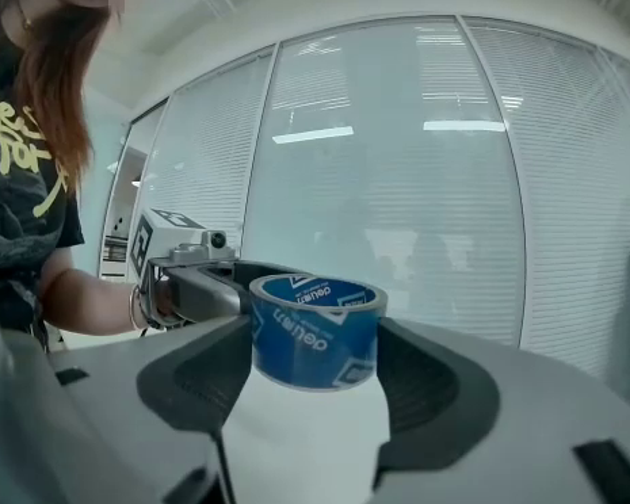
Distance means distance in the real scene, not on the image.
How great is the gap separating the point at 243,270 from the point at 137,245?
119 millimetres

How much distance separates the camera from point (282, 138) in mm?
823

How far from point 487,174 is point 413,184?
273 millimetres

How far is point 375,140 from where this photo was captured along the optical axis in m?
0.68

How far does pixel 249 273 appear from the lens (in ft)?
0.72

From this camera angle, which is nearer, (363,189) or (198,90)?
(363,189)

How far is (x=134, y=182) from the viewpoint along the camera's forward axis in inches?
108.21

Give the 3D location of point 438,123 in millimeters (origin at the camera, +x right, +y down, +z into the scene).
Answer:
(468, -466, 600)

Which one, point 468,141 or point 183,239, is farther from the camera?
point 468,141

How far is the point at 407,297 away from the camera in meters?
0.63

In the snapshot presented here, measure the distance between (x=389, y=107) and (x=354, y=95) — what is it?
0.17 meters

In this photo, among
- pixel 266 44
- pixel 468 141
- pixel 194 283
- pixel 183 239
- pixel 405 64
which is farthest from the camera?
pixel 266 44

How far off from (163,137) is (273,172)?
1189 mm

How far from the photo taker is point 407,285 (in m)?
0.64

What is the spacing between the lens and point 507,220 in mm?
523

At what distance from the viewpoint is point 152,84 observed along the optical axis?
58.78 inches

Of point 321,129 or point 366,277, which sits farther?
point 321,129

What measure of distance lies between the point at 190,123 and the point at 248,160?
72.4 centimetres

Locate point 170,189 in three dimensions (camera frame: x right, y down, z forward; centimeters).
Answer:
(-92.5, -37.2, 109.6)

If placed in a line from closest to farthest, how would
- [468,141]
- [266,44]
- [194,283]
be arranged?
1. [194,283]
2. [468,141]
3. [266,44]

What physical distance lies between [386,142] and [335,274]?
0.52 metres

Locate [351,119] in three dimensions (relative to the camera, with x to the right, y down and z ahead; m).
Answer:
(0.151, -0.534, 0.716)

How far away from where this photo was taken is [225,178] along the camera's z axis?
92.6cm
